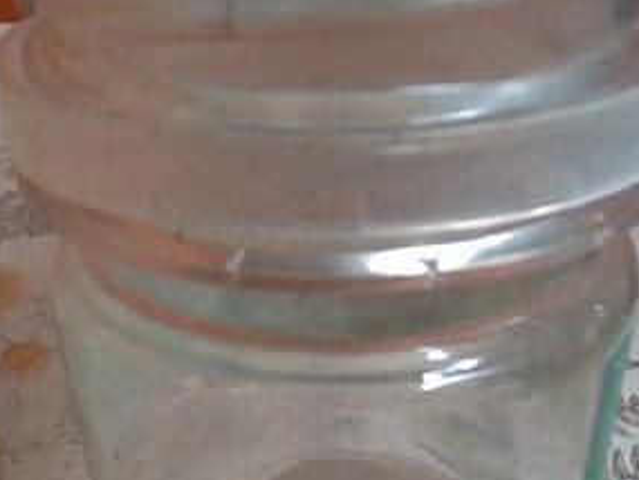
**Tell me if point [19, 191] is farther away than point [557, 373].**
yes

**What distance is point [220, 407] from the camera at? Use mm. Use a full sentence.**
From where the picture was taken, point [220, 407] is about 241 mm away.

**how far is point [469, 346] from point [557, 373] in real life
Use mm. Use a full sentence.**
The estimated distance from point [469, 346] to point [557, 373] is 28 mm.

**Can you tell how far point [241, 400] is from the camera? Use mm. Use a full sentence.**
The picture puts point [241, 400] at a depth of 243 mm.

